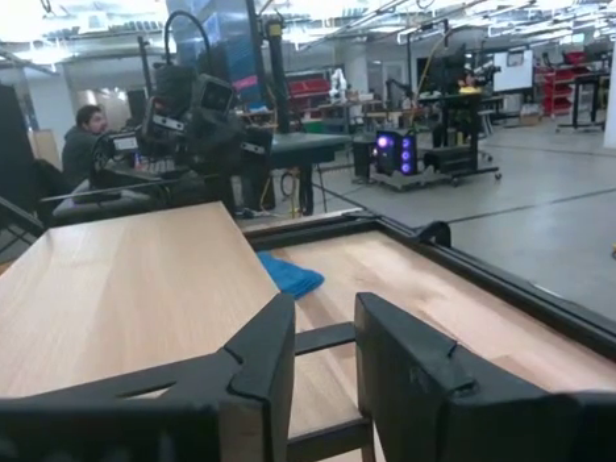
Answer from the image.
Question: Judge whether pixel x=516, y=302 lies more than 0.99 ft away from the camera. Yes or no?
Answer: Yes

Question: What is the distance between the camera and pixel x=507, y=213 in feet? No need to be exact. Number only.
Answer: 12

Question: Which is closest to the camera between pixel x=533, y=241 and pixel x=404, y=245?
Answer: pixel x=404, y=245

